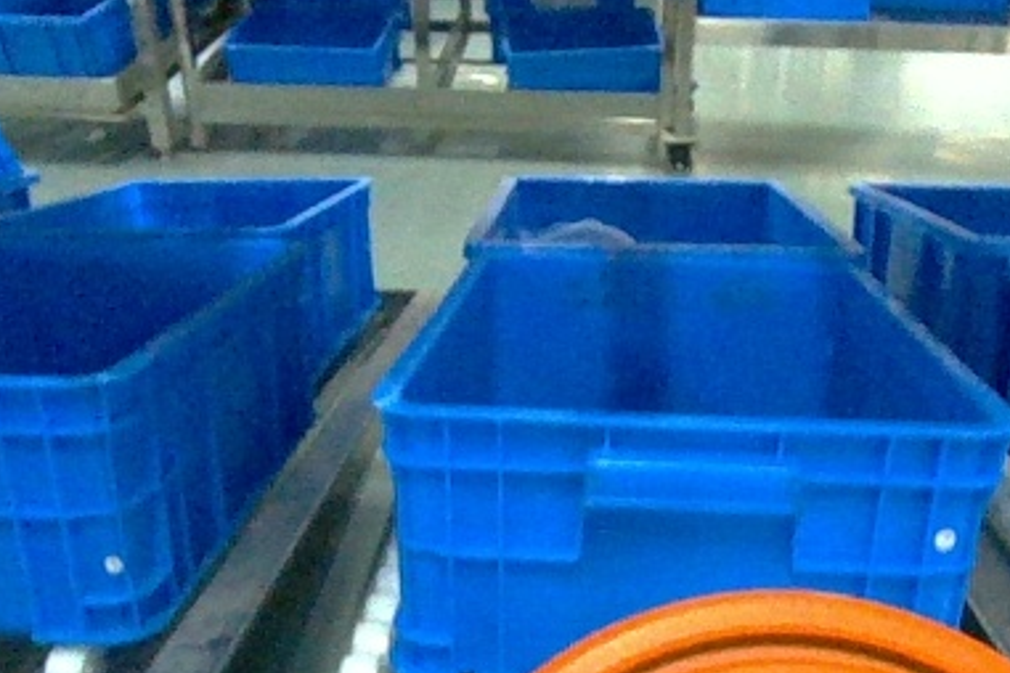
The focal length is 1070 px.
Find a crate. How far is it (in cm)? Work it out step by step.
Location: (632, 465)
Edges: (392, 475), (1009, 437)
Span in the image = √((1009 − 392)² + (475 − 437)²) = 618 px
Physical span ≈ 30.1 cm
Distance = focal length × physical span ÷ span in the image = 1070 × 30.1 ÷ 618 = 52.1 cm
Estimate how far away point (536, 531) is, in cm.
53.9
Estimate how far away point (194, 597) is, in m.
0.658
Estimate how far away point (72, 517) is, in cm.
57.9
